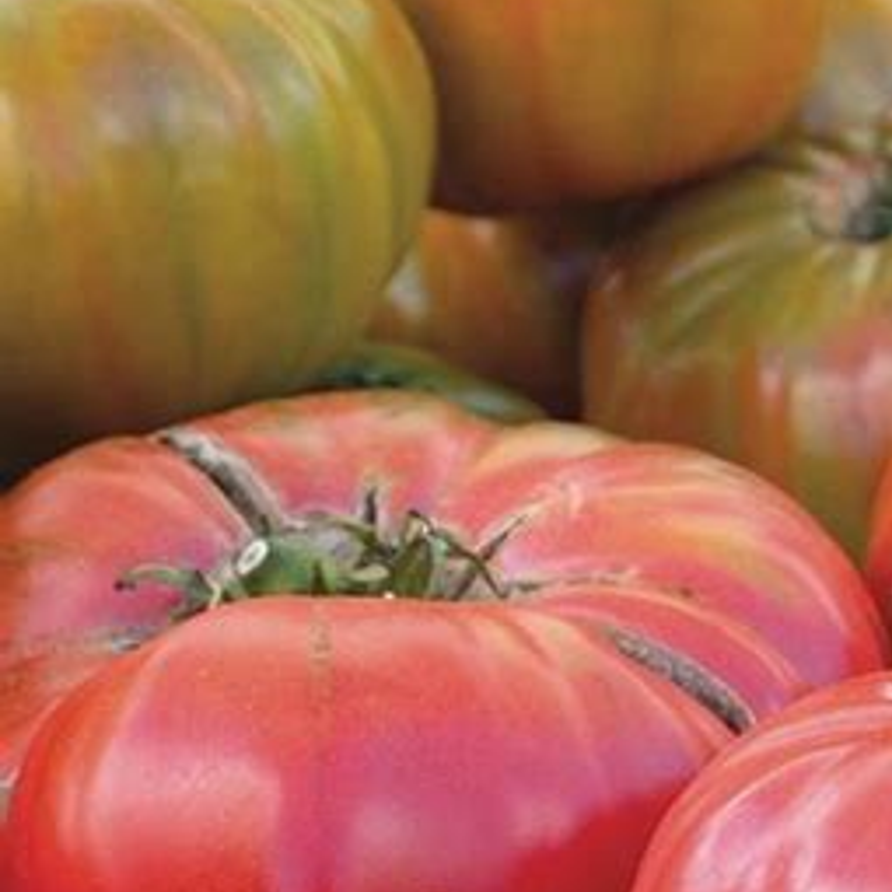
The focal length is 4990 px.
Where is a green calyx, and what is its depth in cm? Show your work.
Location: (341, 564)
Edge pixels: (120, 582), (498, 550)
Size in the image = sqrt((498 - 120)^2 + (582 - 550)^2) = 379 px
True size: about 5.1 cm
Distance = focal length * true size / size in the image = 4990 * 5.1 / 379 = 67.1 cm
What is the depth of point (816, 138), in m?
0.884
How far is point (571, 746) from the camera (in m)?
0.630
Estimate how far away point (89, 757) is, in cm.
62.5
